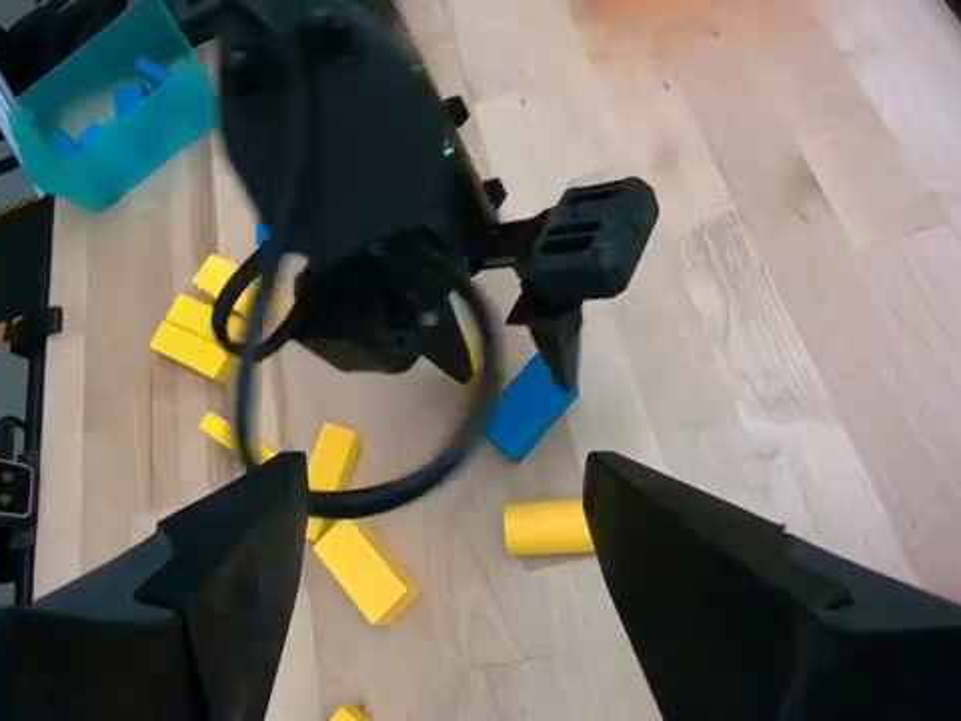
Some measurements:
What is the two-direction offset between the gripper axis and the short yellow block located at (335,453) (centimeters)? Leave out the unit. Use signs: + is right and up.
(-4.9, -15.1)
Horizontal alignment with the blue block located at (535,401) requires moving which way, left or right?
right
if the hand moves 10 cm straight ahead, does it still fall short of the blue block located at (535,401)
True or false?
true
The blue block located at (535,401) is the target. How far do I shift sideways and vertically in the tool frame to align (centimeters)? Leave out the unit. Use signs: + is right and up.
(7.3, -10.0)
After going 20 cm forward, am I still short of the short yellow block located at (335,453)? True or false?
true
